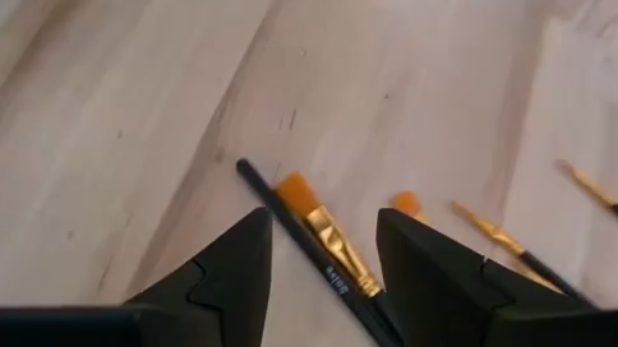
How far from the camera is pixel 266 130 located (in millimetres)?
174

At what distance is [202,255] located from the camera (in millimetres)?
78

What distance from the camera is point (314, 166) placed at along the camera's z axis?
0.579ft

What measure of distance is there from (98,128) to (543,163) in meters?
0.204

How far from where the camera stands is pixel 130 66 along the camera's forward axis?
16.5 cm

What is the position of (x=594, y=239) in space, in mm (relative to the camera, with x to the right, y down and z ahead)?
(137, 31, 205)

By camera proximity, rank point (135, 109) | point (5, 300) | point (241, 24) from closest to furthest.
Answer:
point (5, 300) < point (135, 109) < point (241, 24)

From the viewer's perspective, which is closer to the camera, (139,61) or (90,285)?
(90,285)

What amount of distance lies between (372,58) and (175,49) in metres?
0.090

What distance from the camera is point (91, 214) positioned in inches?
5.87

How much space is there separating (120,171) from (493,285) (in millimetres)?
136

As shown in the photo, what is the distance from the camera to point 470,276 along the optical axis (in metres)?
0.069

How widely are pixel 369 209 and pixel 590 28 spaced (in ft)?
0.579

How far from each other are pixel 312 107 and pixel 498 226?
0.101 meters

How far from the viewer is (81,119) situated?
6.12 inches

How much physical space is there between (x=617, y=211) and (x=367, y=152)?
0.436 ft

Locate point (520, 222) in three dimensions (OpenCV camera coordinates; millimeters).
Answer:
(98, 23, 196)

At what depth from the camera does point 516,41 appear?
0.221 m

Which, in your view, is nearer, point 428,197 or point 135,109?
point 135,109

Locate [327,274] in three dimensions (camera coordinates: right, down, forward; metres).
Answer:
(0.007, 0.040, 0.165)

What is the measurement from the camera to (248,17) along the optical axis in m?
0.184

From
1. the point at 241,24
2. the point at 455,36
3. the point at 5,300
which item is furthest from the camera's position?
the point at 455,36
